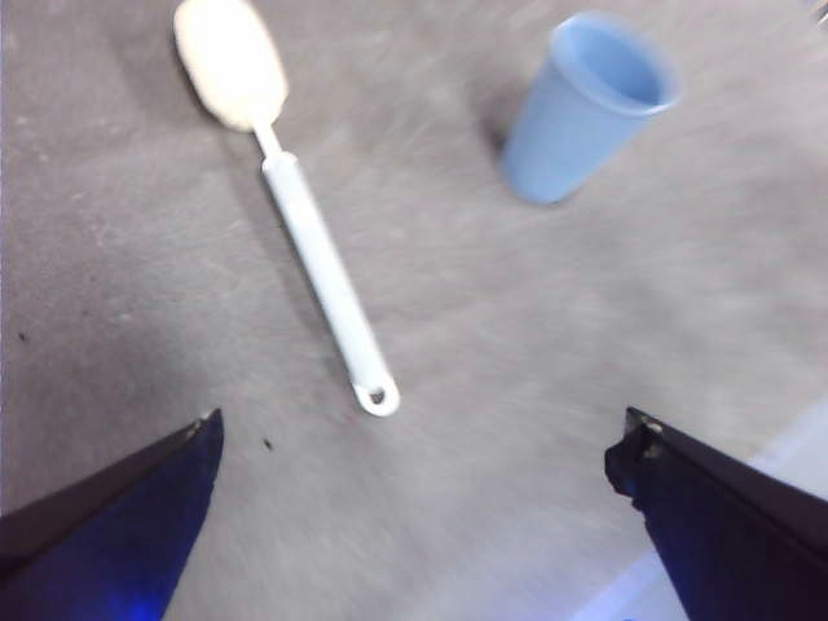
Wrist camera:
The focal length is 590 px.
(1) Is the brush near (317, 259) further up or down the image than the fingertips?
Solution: Up.
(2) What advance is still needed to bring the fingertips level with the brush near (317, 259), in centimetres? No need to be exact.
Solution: 21 centimetres.
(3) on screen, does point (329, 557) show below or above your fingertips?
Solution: Below.
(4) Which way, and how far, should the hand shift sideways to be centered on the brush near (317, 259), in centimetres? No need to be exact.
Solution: Left by 6 centimetres.
